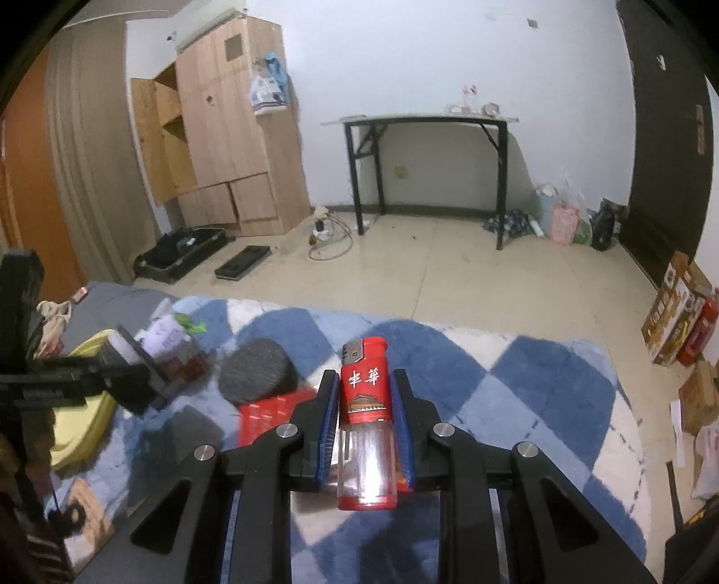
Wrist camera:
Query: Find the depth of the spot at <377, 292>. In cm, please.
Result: 118.5cm
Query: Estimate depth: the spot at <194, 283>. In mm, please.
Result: 1458mm
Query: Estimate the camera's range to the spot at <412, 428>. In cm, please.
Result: 8.2cm
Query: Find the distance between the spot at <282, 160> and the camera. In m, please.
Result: 1.628m
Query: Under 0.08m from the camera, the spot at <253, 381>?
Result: No
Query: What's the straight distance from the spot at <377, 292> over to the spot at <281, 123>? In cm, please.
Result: 136.7cm
